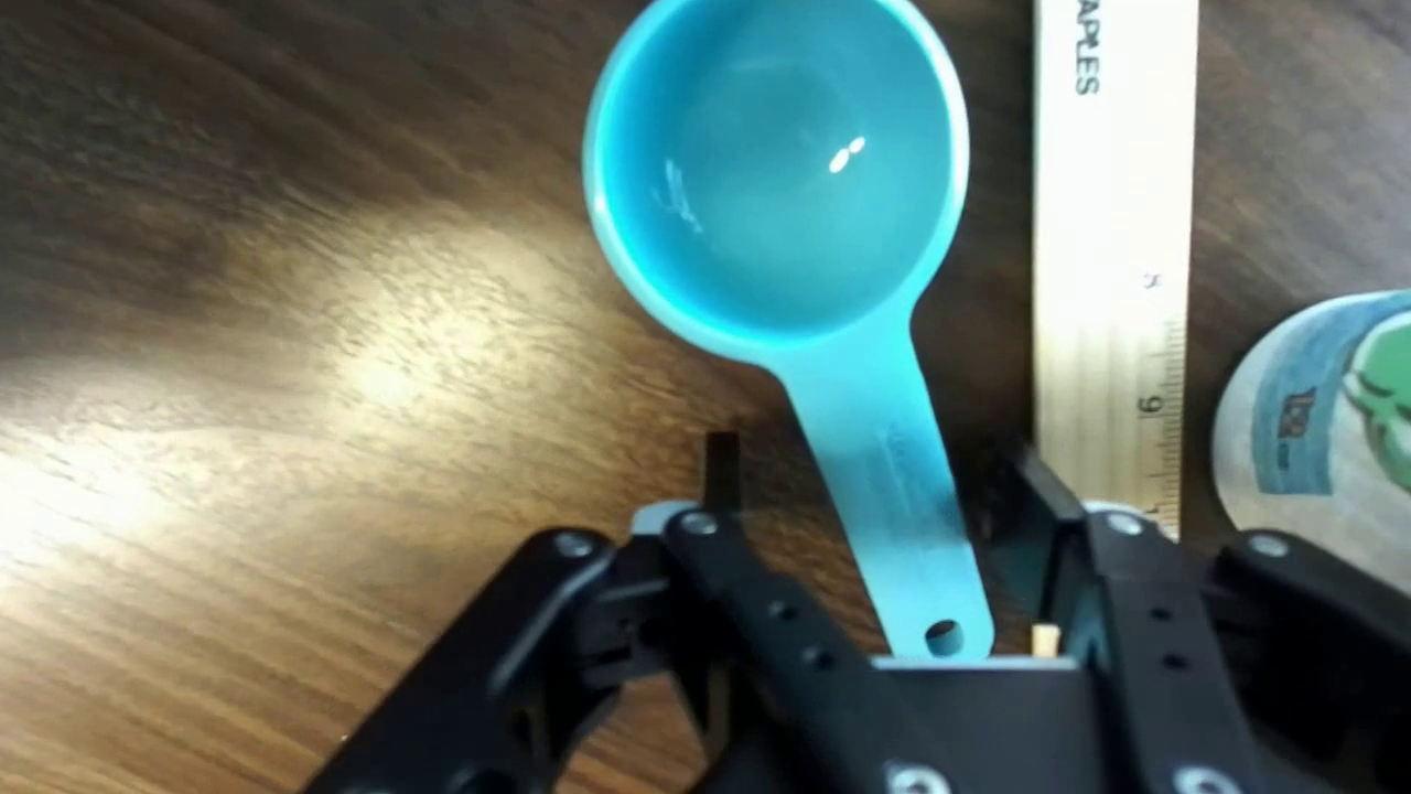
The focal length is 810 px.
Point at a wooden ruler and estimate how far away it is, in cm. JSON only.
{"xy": [1115, 58], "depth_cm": 15.2}
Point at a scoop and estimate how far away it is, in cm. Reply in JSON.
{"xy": [776, 141], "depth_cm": 15.2}
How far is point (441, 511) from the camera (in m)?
0.176
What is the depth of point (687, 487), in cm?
17.5
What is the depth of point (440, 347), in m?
0.170
